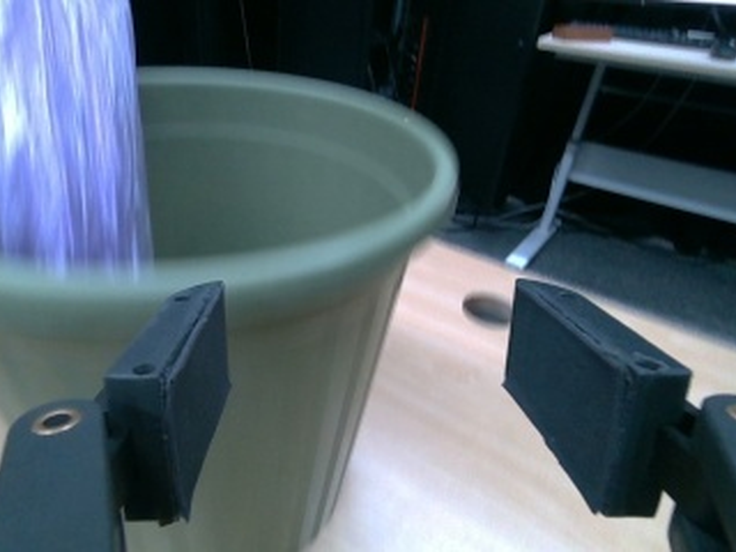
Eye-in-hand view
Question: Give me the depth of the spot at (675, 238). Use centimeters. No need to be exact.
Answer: 205

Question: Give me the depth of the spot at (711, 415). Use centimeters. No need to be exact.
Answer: 7

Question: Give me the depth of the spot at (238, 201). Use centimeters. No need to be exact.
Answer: 30

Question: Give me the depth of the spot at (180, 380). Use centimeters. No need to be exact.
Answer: 7

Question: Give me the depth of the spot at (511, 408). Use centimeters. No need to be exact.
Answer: 36

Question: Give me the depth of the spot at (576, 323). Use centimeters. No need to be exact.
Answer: 8

